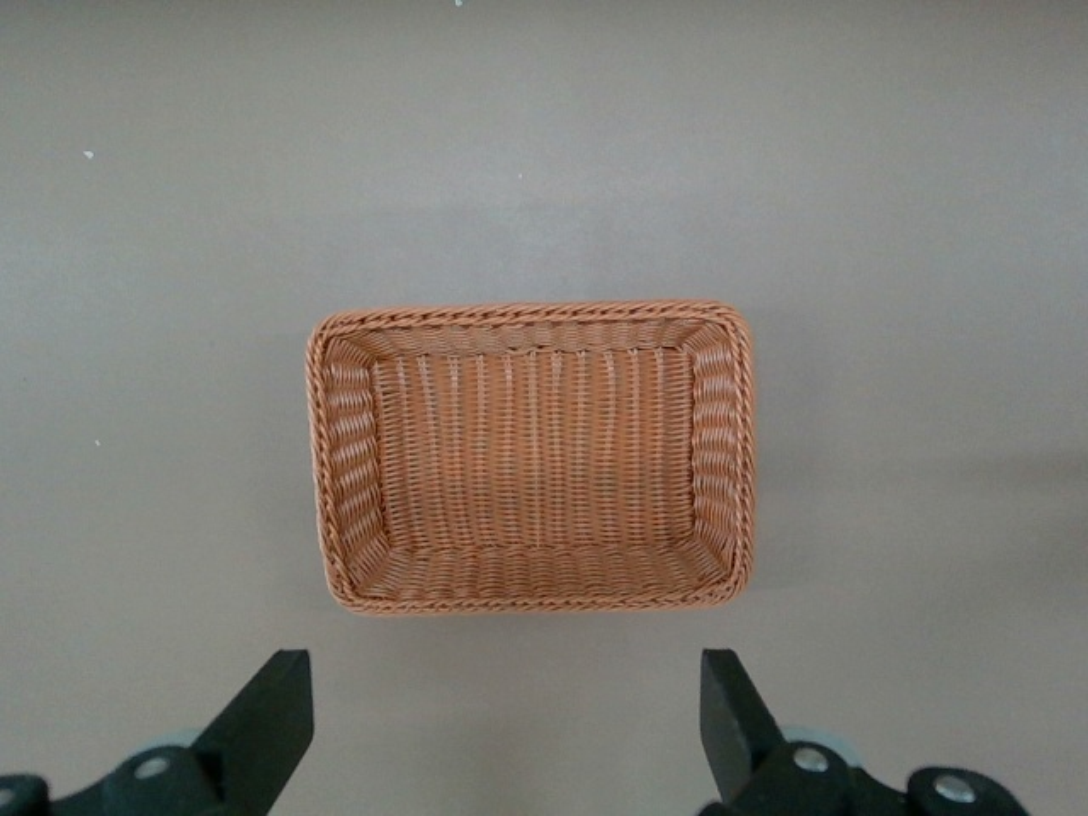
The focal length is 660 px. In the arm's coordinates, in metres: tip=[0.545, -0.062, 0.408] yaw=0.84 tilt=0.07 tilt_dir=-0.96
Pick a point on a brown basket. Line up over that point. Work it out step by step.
Brown basket: pixel (519, 454)
Where the gripper would land: (544, 415)
Gap right in the image ≈ -0.022 m
Gap up in the image ≈ -0.033 m
Image right, in the arm's axes = (cos(yaw), sin(yaw)) = (cos(0.84), sin(0.84)) = (0.667, 0.745)
Image up, in the arm's axes = (-sin(yaw), cos(yaw)) = (-0.745, 0.667)
Move = gap right × image right + gap up × image up = -0.022 × (0.667, 0.745) + (-0.033) × (-0.745, 0.667) = (0.010, -0.038) m
New position = tip + move = (0.545, -0.062) + (0.010, -0.038) = (0.555, -0.100) m
Distance to move = √(0.010² + (-0.038)²) = 0.039 m
Lined up before the move (within 0.02 m)? 0.039 ≥ 0.02, so no
